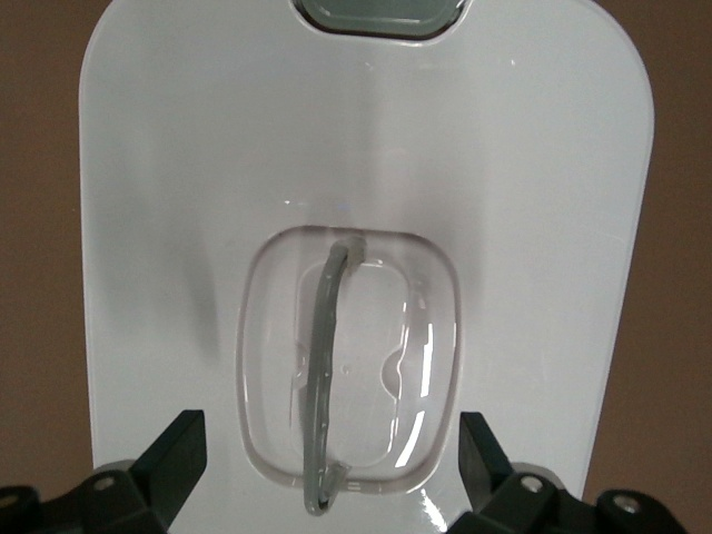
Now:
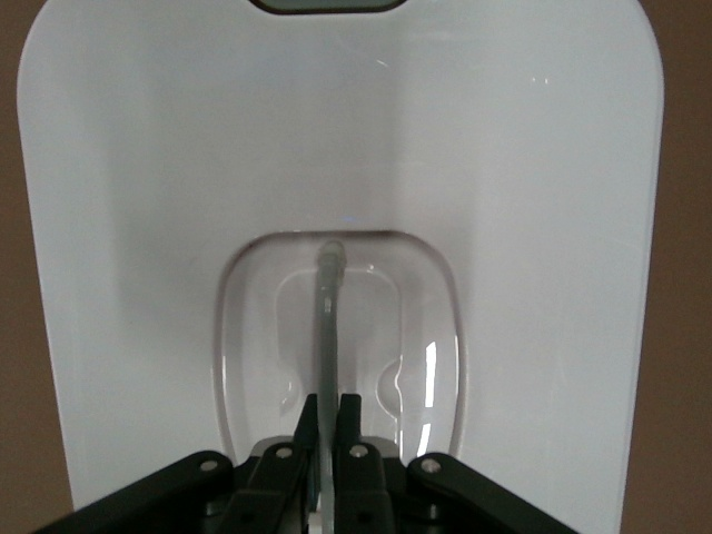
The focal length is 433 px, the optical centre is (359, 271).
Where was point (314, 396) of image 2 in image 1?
moved
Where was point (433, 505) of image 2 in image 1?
on the gripper
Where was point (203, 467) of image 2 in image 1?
on the gripper
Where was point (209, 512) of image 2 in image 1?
on the gripper
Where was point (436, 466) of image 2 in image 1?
on the gripper
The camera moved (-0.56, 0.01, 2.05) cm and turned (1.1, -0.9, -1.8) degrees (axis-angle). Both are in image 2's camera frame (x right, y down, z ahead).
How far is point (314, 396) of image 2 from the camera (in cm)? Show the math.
In image 1: it moved, so can't triangulate
Estimated depth ≈ 15.8 cm
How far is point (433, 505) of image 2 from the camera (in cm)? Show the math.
In image 1: it moves with the camera, so can't triangulate
Estimated depth ≈ 10.4 cm
